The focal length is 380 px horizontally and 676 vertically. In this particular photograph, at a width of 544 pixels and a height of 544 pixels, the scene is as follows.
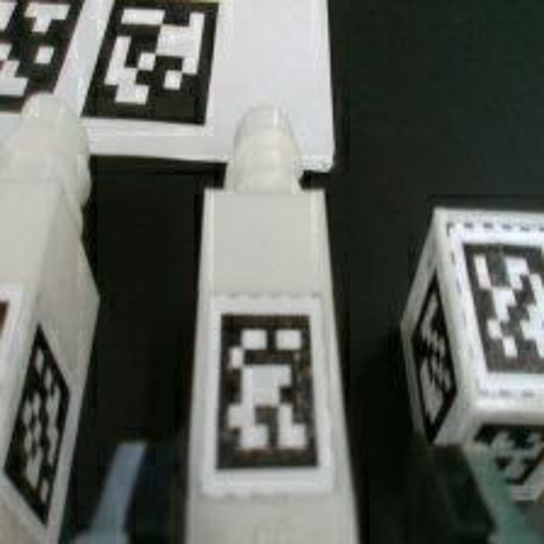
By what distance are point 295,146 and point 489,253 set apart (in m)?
0.05

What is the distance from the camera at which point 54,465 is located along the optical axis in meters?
0.09

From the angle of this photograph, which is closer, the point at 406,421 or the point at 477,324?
the point at 477,324

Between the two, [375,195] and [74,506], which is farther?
[375,195]

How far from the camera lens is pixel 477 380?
0.264 ft

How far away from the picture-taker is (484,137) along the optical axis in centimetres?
15.2

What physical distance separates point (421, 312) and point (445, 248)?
14mm

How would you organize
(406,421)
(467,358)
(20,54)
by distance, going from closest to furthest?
(467,358), (406,421), (20,54)

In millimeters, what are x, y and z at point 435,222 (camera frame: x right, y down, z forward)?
(40, -6, 95)

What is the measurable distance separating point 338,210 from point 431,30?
80mm

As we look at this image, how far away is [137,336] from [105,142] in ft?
0.17

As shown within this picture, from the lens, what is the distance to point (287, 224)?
0.09 metres

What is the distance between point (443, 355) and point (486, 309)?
0.036ft

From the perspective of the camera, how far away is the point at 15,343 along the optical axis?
0.266 ft

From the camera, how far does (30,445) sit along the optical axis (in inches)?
3.31

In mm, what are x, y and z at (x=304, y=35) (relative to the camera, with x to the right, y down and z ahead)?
(13, -59, 172)

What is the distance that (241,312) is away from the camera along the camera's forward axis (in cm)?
8.3

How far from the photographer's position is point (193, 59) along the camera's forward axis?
0.16 metres

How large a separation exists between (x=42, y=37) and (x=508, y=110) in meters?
0.20

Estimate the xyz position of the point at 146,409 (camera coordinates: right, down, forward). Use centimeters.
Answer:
(-3.6, 2.2, 10.8)

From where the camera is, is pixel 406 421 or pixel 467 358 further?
pixel 406 421

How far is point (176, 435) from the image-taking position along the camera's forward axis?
0.346 ft

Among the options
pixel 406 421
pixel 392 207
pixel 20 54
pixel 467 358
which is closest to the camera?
pixel 467 358
